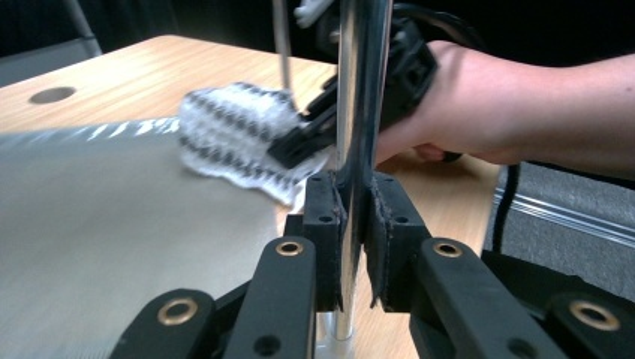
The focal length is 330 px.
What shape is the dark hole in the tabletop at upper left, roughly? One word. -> Oval
Report the depth value at the spot at (x=184, y=129). I need it in mm. -> Its depth is about 268 mm.
whether the cloth at (x=231, y=138) is farther from the viewer than the point at (x=363, y=90)
Write 1 for yes and 0 for no. -> 1
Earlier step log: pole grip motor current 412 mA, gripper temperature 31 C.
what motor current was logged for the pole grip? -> 412 mA
The spot at (x=572, y=156) — depth? I need it in mm. -> The depth is 223 mm.
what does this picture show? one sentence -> A black gripper holds a shiny metal pole while a person's hand works another black gripper-like device next to a patterned cloth at a wooden table.
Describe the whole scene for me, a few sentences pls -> A black gripper in the foreground is closed around a shiny vertical metal pole. Behind it, a person's arm reaches in from the right with a second black device, by a white and grey patterned cloth. There's a light wood tabletop with a flat grey surface on the left, and grey carpet at the right.
